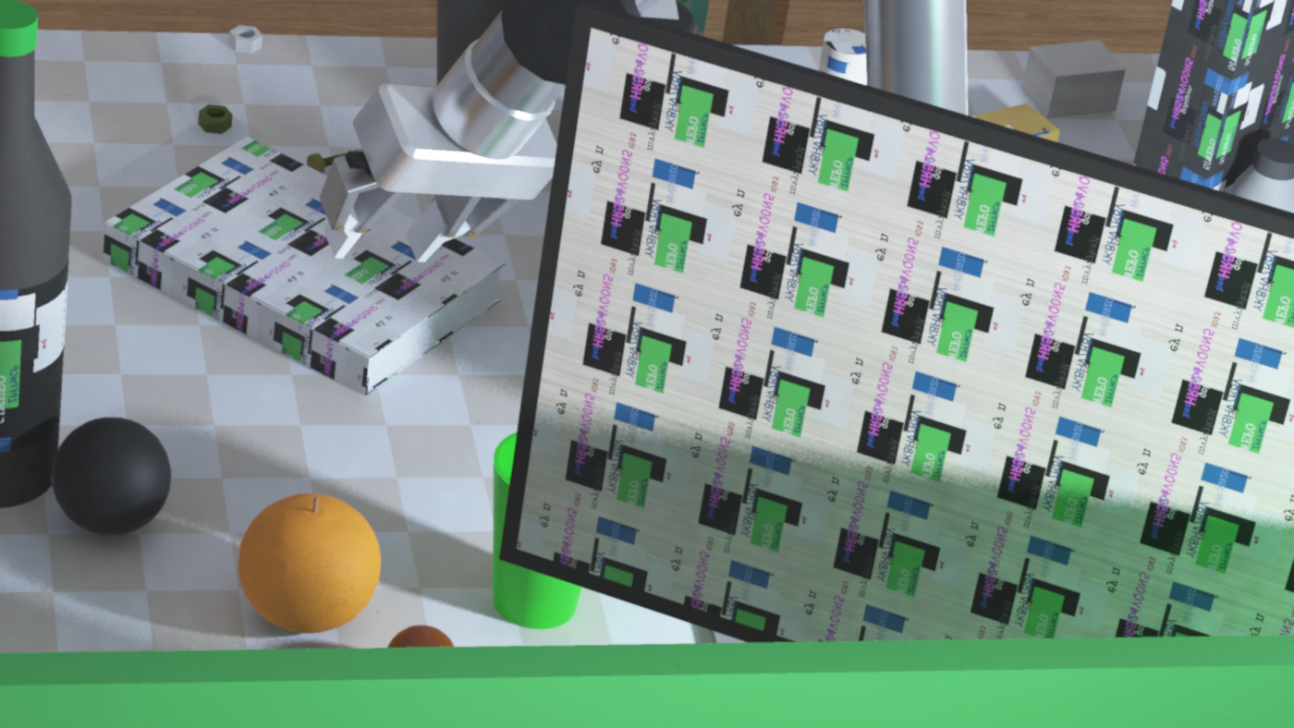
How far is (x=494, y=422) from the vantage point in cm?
228.4

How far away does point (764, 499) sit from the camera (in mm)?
1919

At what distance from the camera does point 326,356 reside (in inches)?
90.24

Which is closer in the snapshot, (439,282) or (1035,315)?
(1035,315)

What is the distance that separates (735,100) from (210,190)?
0.671m

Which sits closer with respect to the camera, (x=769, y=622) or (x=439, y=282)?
(x=769, y=622)

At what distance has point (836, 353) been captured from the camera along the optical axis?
73.17 inches

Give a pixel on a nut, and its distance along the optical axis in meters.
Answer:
[214,119], 2.499 meters

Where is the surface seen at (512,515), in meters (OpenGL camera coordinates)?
(-0.070, -0.079, -1.982)

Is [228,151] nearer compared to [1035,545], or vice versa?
[1035,545]

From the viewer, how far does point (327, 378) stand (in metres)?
2.298

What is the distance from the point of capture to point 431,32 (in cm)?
400.3

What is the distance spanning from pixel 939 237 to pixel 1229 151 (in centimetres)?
73.0

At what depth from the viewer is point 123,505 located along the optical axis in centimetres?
211.0

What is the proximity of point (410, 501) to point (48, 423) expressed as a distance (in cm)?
21.5

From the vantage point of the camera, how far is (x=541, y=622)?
212.6 cm

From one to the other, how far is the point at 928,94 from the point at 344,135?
59.8 centimetres

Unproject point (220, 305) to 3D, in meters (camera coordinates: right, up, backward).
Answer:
(-0.260, 0.036, -2.326)
